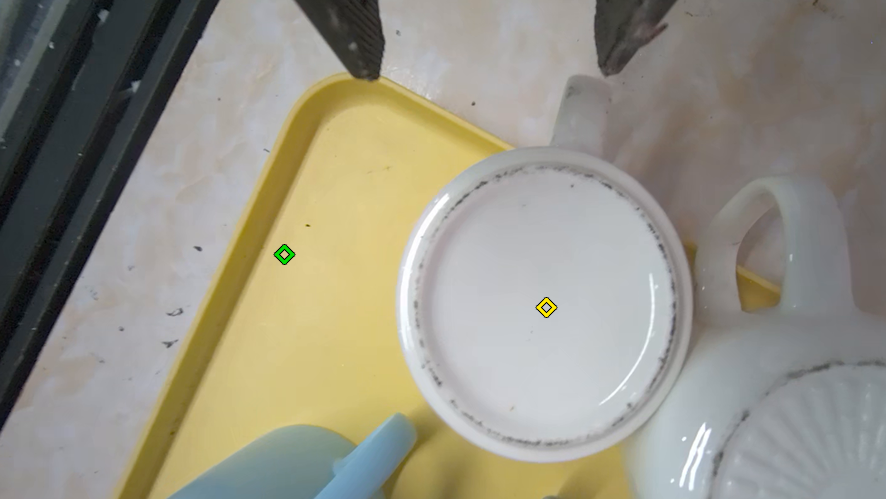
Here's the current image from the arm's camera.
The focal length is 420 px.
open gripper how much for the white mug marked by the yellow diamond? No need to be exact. 0.08 meters
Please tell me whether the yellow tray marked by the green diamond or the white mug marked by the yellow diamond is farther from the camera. the yellow tray
